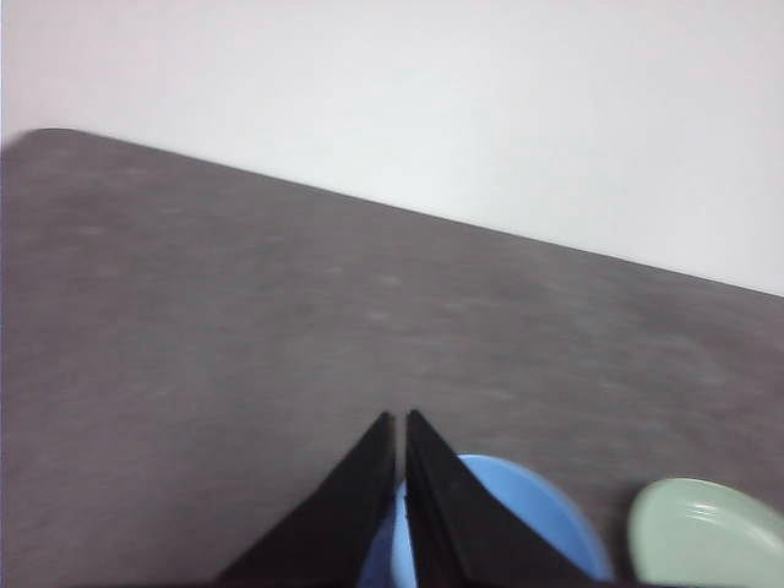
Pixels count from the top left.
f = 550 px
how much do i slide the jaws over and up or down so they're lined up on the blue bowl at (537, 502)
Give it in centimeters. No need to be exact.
right: 9 cm, then down: 19 cm
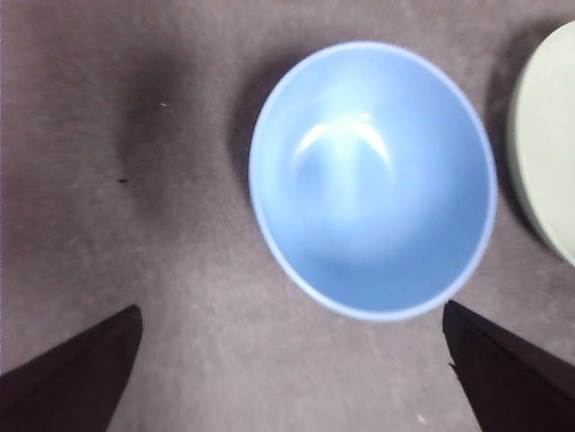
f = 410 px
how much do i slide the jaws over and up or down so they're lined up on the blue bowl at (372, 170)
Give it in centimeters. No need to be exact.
right: 5 cm, then up: 1 cm
